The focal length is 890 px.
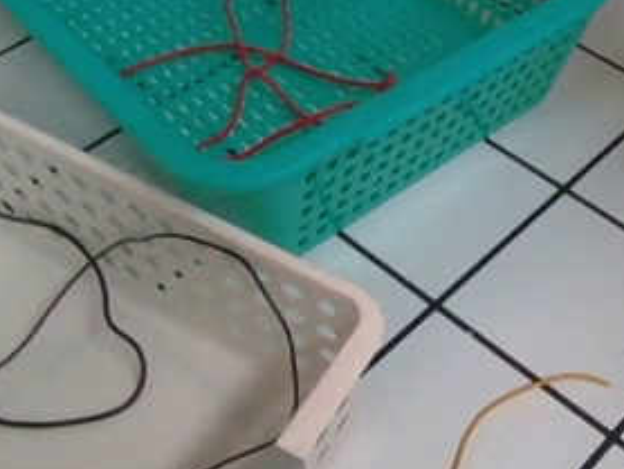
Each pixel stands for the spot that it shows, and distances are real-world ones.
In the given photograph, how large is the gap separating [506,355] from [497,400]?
2.4cm

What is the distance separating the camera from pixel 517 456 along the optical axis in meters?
0.354

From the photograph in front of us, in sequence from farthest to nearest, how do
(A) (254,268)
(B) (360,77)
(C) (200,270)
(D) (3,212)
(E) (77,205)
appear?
(B) (360,77) → (D) (3,212) → (E) (77,205) → (C) (200,270) → (A) (254,268)

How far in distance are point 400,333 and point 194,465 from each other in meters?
0.106

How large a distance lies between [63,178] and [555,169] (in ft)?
0.785

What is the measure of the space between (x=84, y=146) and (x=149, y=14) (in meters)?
0.109

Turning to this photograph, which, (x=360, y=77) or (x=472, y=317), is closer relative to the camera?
(x=472, y=317)

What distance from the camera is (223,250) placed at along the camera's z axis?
0.338 meters

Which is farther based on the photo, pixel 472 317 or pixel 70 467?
pixel 472 317

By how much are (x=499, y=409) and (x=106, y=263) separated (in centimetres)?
18.6

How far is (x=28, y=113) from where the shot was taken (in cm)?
50.8

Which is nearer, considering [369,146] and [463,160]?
[369,146]

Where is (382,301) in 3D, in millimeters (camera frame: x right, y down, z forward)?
(33, 31, 409)

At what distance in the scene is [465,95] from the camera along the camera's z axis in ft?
1.304

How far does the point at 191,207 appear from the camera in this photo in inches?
13.44

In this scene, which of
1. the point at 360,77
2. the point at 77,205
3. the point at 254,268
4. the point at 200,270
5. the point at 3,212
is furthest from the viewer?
the point at 360,77

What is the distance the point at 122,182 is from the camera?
353 mm

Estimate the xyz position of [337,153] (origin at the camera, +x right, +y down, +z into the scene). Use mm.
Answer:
(10, -30, 332)

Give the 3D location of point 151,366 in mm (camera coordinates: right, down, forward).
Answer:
(-68, 57, 391)

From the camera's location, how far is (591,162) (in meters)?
0.457

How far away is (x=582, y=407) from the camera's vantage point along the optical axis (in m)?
0.366

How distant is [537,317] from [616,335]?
3.6cm

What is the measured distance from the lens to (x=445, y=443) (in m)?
0.361
